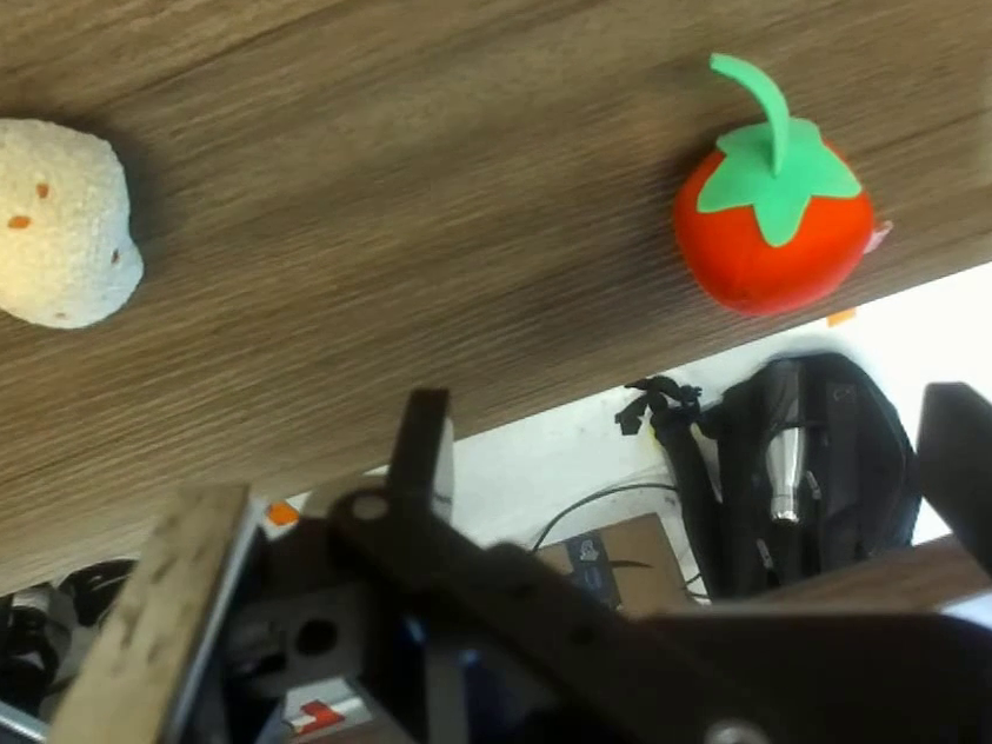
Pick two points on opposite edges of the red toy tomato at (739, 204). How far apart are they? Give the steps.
Actual size ≈ 4.8 cm
Opposite edges: (682, 258), (818, 130)
Size in pixels = √((818 - 682)² + (258 - 130)²) = 187 px
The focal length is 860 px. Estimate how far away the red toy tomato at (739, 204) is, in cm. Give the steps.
Distance from the camera = focal length × actual size / size in pixels = 860 × 4.8 / 187 = 22.1 cm
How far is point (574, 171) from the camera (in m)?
0.24
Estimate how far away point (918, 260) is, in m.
0.29
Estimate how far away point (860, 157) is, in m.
0.26
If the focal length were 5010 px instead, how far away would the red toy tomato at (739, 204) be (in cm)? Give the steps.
Distance from the camera = focal length × actual size / size in pixels = 5010 × 4.8 / 187 = 128.6 cm
